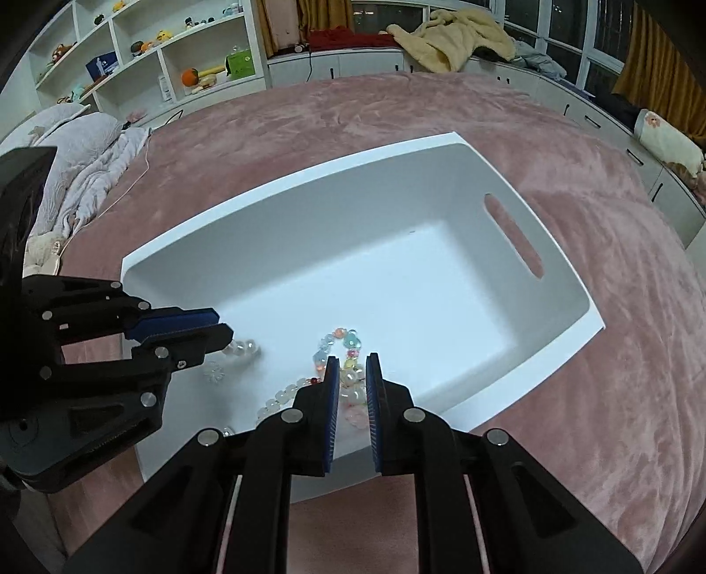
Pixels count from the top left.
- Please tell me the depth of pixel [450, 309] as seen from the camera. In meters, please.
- Approximately 0.228 m.
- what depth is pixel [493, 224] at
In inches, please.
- Approximately 7.7 in.
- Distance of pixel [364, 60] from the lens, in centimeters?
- Approximately 101.0 cm.
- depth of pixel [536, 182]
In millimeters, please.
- Approximately 302 mm.
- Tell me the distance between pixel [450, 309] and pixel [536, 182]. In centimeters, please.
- Approximately 26.1 cm.
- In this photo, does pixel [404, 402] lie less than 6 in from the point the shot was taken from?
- Yes.
